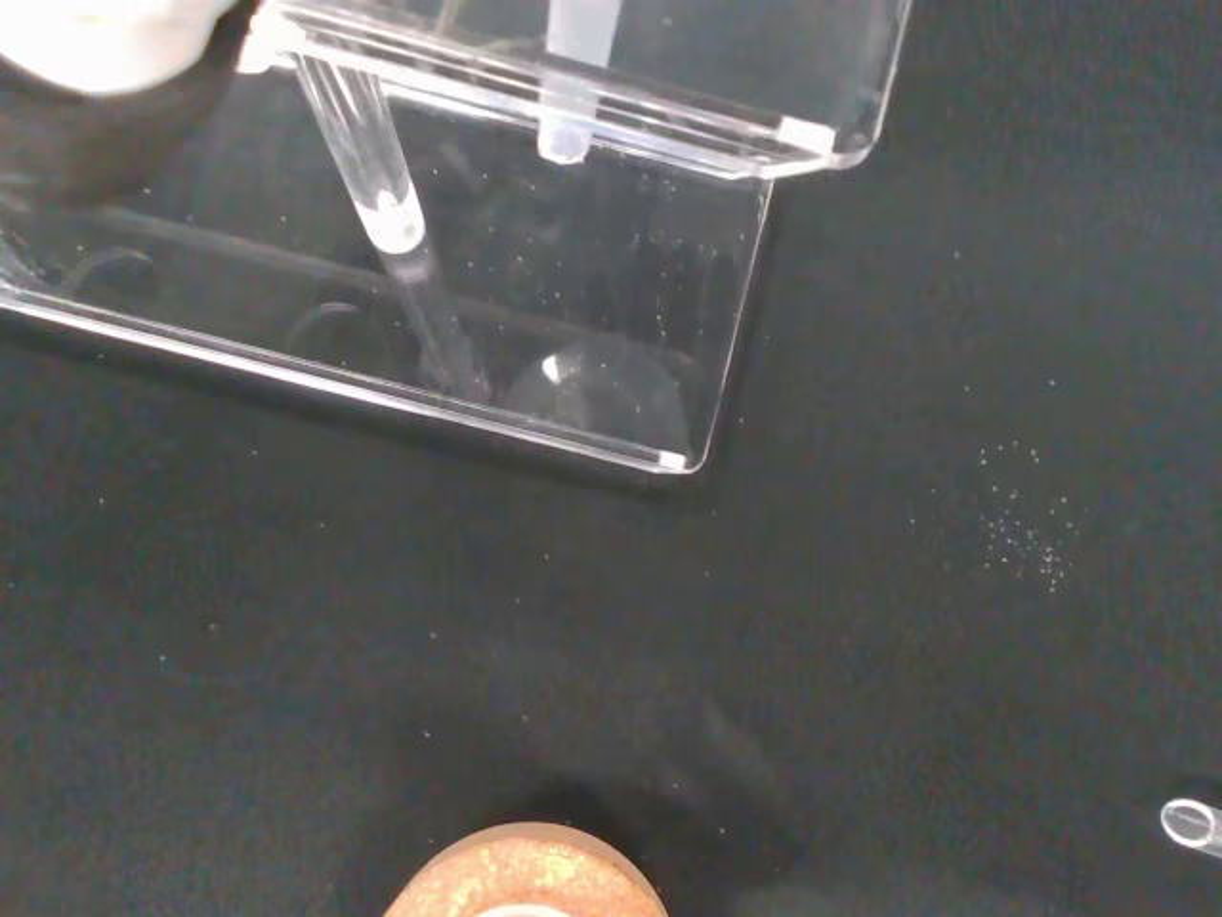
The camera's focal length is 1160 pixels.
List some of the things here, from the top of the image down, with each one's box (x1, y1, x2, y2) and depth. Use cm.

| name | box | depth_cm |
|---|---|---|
| clear test tube | [296, 55, 426, 256] | 25.1 |
| orange round object | [386, 823, 666, 917] | 27.4 |

